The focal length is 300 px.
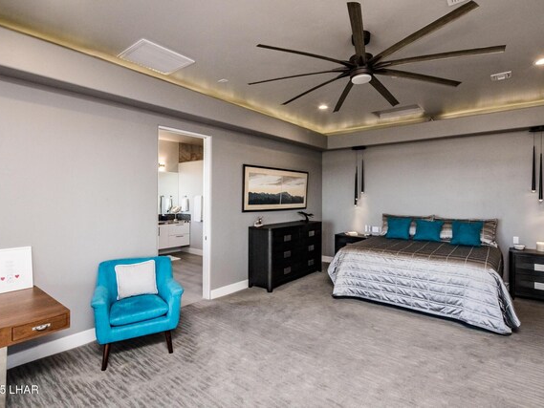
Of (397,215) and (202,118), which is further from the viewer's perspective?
(397,215)

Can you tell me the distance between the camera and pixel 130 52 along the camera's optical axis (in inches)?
119

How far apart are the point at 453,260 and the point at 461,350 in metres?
1.17

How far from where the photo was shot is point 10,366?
266 centimetres

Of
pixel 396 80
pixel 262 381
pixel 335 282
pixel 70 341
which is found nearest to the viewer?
pixel 262 381

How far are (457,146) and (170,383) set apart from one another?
5.70 m

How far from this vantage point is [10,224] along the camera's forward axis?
270 cm

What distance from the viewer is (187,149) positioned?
8183mm

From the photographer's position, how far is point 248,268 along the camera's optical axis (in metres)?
5.08

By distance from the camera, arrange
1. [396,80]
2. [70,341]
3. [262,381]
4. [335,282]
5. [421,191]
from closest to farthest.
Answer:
[262,381] < [70,341] < [396,80] < [335,282] < [421,191]

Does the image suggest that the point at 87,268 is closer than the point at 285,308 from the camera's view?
Yes

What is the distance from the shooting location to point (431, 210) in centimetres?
561

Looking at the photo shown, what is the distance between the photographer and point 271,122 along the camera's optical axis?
197 inches

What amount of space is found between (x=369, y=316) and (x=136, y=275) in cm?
284

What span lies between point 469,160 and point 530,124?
3.29 ft

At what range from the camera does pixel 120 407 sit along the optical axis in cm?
217

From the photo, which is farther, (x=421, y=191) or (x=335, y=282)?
(x=421, y=191)

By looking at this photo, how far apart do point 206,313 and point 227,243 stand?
1164 mm

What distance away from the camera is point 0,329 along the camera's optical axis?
192cm

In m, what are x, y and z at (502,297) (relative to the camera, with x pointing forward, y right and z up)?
(3.35, 2.62, -1.06)

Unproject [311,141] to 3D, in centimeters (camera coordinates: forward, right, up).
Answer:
(596, 79, 124)

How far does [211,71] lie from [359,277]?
3.40 meters

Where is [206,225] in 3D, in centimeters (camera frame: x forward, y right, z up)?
(450, -97, -33)
